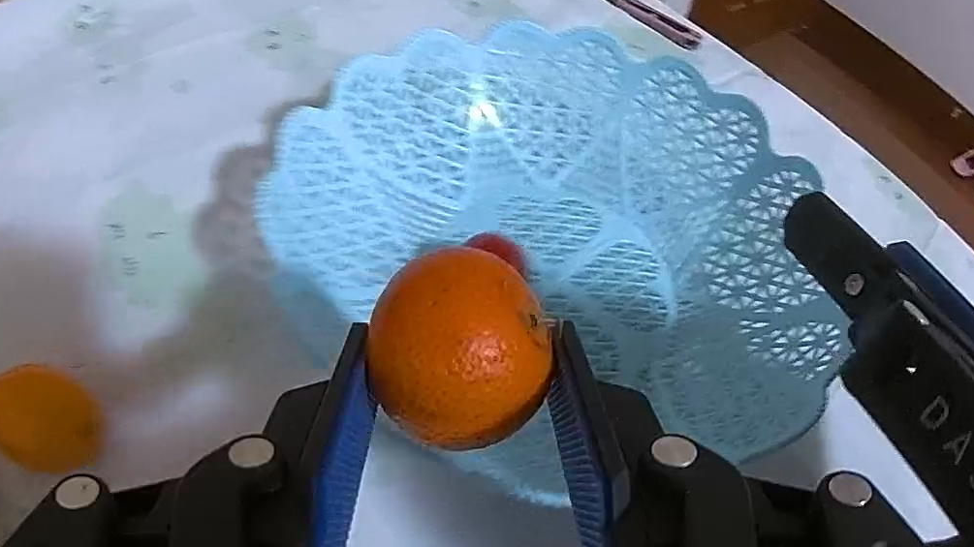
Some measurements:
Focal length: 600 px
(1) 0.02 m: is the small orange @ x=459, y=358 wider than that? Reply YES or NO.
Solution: YES
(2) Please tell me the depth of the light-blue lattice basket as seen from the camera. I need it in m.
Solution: roughly 0.266 m
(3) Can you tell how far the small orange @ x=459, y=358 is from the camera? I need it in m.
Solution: roughly 0.099 m
